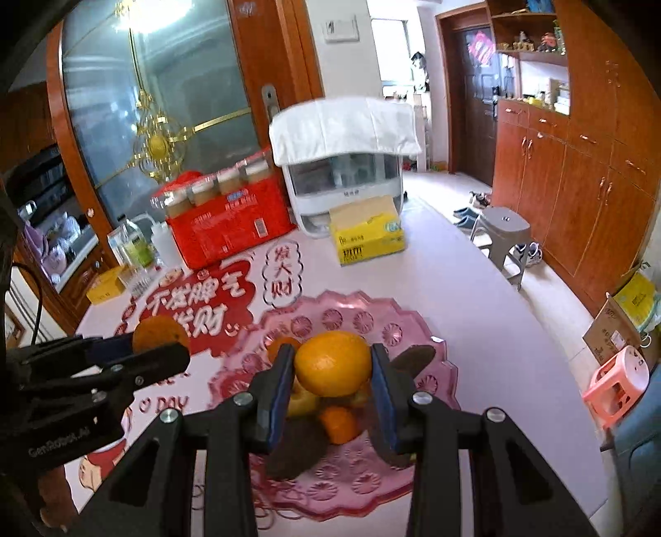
Depth estimate for the smoother orange near (333, 364), please. Give it in mm. Answer in a sentence.
From where the picture was taken, the smoother orange near (333, 364) is about 102 mm away.
I'd like to know which is nearer the camera: the spot at pixel (295, 493) or the pink scalloped fruit tray near (417, 326). Answer in a sentence.
In this photo, of the spot at pixel (295, 493) and the pink scalloped fruit tray near (417, 326), the one closer to the camera is the spot at pixel (295, 493).
What's the distance to the spot at pixel (468, 250) from the camera position (mm)? Answer in a sentence.
From where the picture was taken, the spot at pixel (468, 250) is about 461 mm away.
Need to know if the spot at pixel (236, 302) is further from the camera than the spot at pixel (417, 193). True or false?
False
